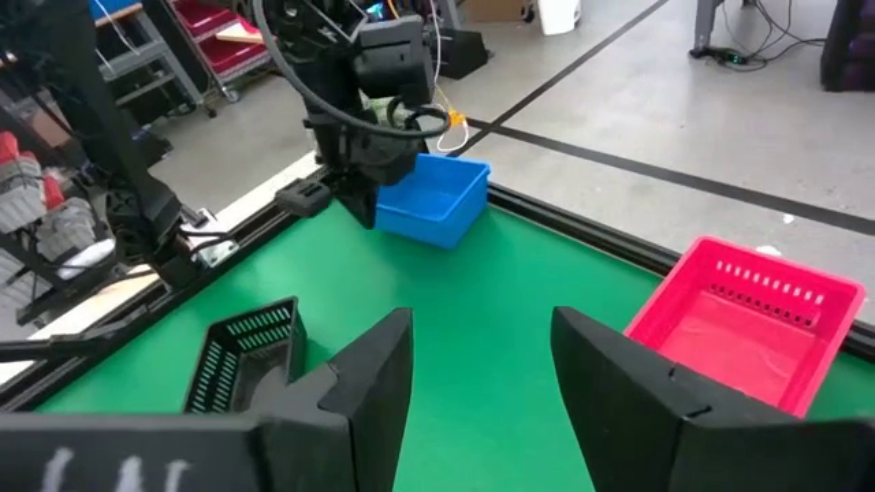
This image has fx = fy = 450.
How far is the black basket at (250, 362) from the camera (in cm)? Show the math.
True size ≈ 9.3 cm
Edge pixels: (228, 318), (254, 397)
Size in the image = √((254 − 228)² + (397 − 318)²) = 83 px
Distance from the camera = focal length × true size ÷ size in the image = 450 × 9.3 ÷ 83 = 50.4 cm
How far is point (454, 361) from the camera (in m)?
0.440
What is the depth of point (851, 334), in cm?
34.1
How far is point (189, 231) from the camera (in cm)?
69.6
